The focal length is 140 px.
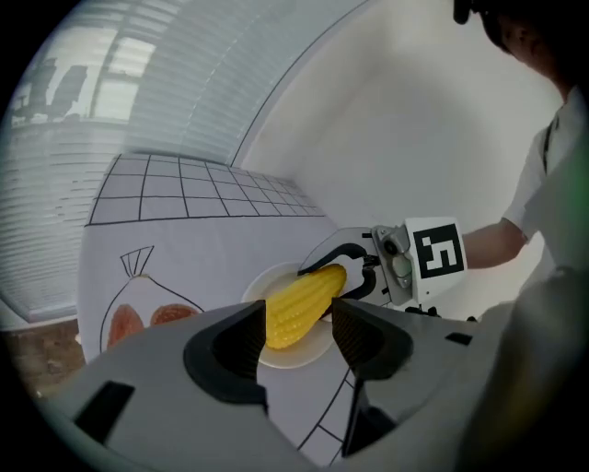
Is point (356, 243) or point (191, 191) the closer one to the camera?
point (356, 243)

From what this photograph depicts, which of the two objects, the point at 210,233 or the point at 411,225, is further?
the point at 210,233

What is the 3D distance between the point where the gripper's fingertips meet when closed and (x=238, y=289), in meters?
0.086

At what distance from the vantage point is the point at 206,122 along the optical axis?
0.257 meters

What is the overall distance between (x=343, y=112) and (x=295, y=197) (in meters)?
0.423

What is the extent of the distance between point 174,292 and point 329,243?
183 mm

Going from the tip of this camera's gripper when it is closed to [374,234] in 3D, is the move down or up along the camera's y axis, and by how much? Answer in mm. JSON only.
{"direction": "up", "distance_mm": 52}

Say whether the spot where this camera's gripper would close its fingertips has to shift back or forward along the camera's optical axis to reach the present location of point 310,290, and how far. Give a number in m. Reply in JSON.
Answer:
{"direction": "forward", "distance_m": 0.034}

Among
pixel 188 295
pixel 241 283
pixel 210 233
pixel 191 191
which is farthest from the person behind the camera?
pixel 191 191

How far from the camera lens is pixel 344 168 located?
48.4 cm

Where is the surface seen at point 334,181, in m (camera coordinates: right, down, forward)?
(0.146, -0.204, 0.510)

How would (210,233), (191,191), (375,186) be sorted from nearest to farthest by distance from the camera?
(210,233), (191,191), (375,186)

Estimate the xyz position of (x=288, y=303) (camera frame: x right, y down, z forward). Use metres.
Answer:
(-0.008, 0.067, 0.124)

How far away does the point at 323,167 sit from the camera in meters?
0.527

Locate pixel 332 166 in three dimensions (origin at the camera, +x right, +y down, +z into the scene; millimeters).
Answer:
(141, -265, 506)

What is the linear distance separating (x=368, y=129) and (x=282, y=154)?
1.116ft

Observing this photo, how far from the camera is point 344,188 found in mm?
492

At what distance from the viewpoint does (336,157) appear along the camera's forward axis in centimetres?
49.4

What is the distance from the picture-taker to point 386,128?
1.243ft

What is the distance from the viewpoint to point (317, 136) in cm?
49.7

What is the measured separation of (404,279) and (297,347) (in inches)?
5.52

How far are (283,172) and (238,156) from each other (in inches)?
8.21

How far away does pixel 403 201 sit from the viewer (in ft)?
1.276

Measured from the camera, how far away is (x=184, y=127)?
9.02 inches

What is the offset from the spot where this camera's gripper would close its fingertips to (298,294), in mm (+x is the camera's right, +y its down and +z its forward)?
(-6, 9, 26)

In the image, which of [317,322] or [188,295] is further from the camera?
[317,322]

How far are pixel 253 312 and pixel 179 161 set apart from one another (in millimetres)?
369
